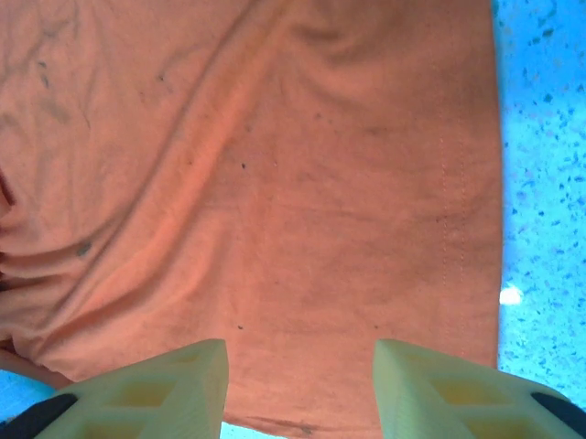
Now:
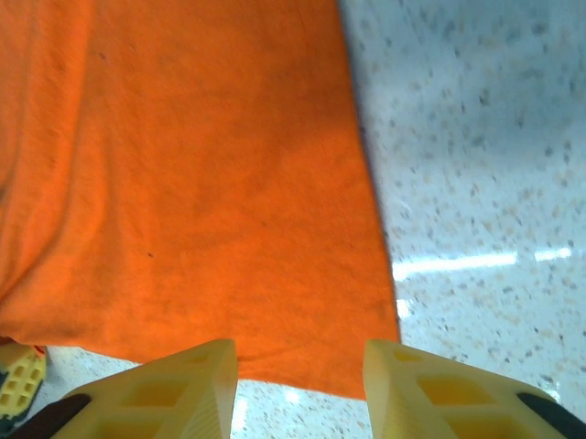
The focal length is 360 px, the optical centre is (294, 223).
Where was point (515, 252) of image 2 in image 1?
out of view
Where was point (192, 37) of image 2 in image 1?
[342, 168]
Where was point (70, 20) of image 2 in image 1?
[211, 126]
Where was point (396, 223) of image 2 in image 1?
[509, 348]
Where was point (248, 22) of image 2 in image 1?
[404, 169]
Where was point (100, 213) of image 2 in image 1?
[195, 285]
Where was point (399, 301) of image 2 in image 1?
hidden
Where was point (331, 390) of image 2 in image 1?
out of view
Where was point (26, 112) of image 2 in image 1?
[134, 187]
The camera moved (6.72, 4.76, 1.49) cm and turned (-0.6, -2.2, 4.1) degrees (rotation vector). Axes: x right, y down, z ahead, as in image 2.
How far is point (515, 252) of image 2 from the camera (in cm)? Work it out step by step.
Same point in image 1: out of view, so can't triangulate
Estimated depth ≈ 12.8 cm
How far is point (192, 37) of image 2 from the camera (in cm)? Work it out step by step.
Same point in image 1: (342, 168)
Lens distortion: small
With the camera's turn undone = (342, 168) rotated by (0.6, 2.2, -4.1) degrees = (352, 160)
Shift in x = 352 − 192 = 160 px
Pixels from centre = 352 − 294 = 58 px
Depth = (focal length × move right − pixels from centre × move ahead) / shift = (360 × 6.72 − 58 × 1.49) / 160 = (2419.2 − 86.42) / 160 = 2332.78 / 160 = 14.6 cm
